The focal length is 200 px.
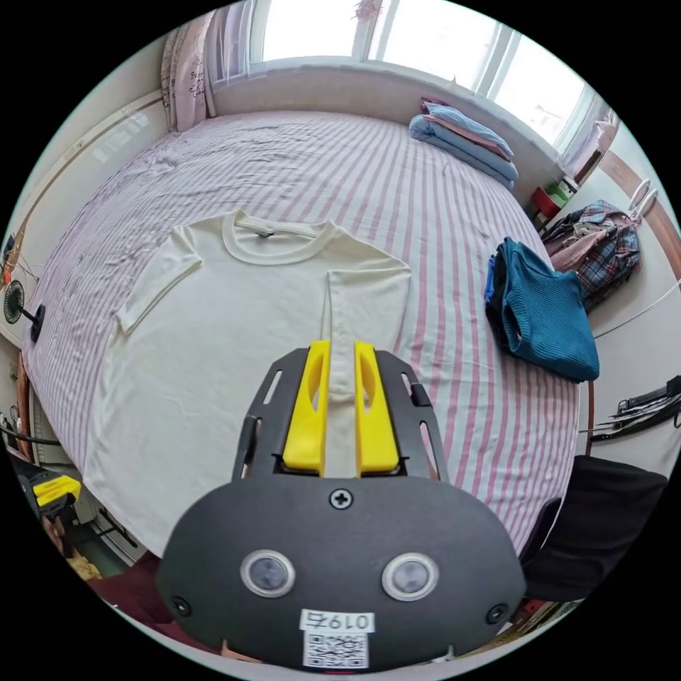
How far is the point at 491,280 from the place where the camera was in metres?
0.406

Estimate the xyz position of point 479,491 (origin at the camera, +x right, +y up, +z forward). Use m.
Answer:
(0.248, -0.265, 0.251)

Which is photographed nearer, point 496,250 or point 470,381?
point 470,381

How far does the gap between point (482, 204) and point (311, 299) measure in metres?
0.792

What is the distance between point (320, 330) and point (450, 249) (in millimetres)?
396

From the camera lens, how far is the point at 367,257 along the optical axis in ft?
1.224

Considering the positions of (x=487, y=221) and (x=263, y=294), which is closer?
(x=263, y=294)

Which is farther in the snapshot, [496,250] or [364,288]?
[496,250]

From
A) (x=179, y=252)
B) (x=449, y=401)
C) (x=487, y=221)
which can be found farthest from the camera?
(x=487, y=221)

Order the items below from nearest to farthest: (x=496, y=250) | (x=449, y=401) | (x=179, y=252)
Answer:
(x=449, y=401)
(x=179, y=252)
(x=496, y=250)

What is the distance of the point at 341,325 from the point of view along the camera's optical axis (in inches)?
12.83

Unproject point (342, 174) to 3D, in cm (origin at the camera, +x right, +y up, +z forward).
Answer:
(-0.2, 54.0, 49.1)

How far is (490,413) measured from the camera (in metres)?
0.299

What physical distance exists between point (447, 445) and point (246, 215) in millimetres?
640

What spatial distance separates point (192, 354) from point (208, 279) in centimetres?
15.2

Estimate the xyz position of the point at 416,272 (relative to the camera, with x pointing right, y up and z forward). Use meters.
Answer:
(0.155, 0.156, 0.390)

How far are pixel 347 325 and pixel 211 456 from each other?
30.5 cm

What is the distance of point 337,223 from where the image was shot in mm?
417

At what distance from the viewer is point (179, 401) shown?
0.840 feet

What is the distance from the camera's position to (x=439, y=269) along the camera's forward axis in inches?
15.86

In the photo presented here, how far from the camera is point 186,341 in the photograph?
11.30 inches

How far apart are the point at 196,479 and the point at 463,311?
0.589 m

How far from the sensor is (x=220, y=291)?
324 millimetres
